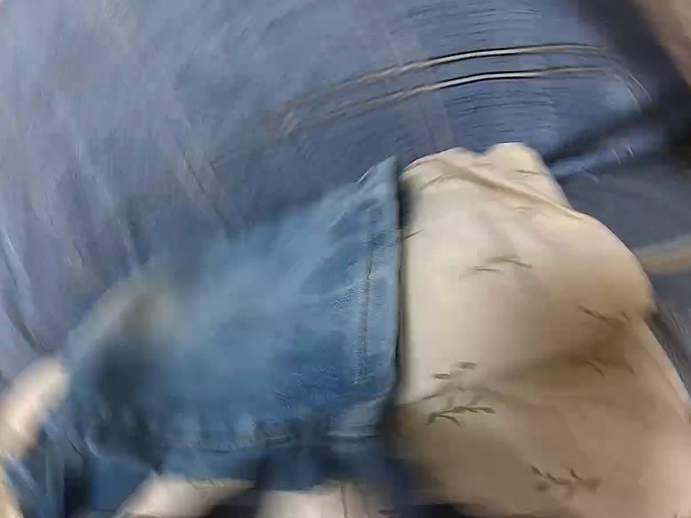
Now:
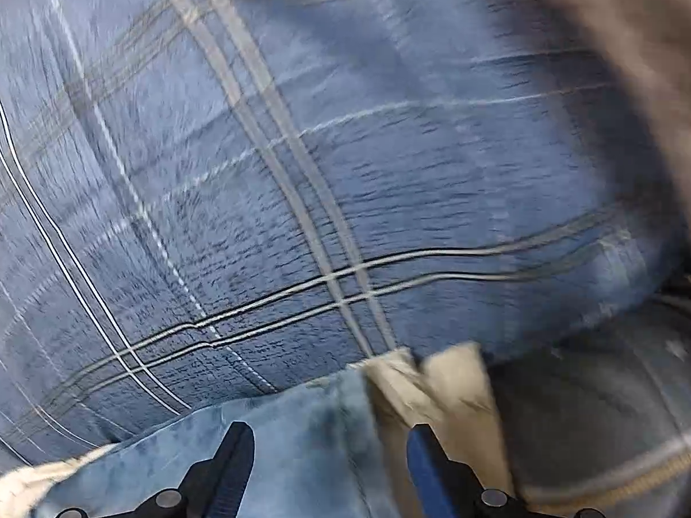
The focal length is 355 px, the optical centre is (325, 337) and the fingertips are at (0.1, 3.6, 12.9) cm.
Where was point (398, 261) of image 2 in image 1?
[447, 62]
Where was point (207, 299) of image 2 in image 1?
[286, 91]
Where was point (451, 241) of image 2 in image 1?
[486, 47]
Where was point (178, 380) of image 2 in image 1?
[242, 182]
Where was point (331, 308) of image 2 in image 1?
[397, 97]
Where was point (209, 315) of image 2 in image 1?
[286, 106]
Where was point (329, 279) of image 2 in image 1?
[393, 73]
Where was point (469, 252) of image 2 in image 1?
[501, 57]
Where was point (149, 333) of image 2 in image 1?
[224, 131]
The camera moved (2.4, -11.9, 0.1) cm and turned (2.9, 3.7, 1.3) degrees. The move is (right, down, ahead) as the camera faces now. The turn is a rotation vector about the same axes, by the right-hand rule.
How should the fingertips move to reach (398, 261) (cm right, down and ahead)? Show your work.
In image 1: (447, 62)
Lens distortion: too large to triangulate
Depth by eye ≈ 15.9 cm
Right of the camera ≈ 3.4 cm
Down from the camera ≈ -3.5 cm
Offset = (right, down, depth) - fingertips = (3.4, -3.5, 15.9) - (0.1, 3.6, 12.9) = (3.3, -7.1, 3.0) cm
If I closed now, would that point be between the fingertips? no
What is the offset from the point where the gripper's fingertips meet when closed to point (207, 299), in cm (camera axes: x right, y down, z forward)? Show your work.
In image 1: (286, 91)
Lens distortion: too large to triangulate
Depth by eye ≈ 18.0 cm
Right of the camera ≈ -6.3 cm
Down from the camera ≈ -2.0 cm
Offset = (right, down, depth) - fingertips = (-6.3, -2.0, 18.0) - (0.1, 3.6, 12.9) = (-6.4, -5.6, 5.1) cm
If I closed now, would that point be between the fingertips? no
